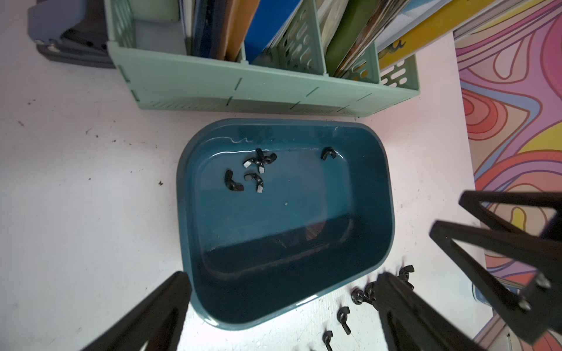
Please estimate how far the matt mint plastic file holder at <243, 91> lies ahead of the gripper tips along its pointing axis.
A. 269 millimetres B. 133 millimetres C. 189 millimetres
B
In the wrist camera image, what side-to-side and up-down translation aligns the tool tip with the matt mint plastic file holder at <243, 91>?
A. right 35 millimetres, up 69 millimetres B. left 35 millimetres, up 69 millimetres C. right 35 millimetres, down 69 millimetres D. left 35 millimetres, down 69 millimetres
B
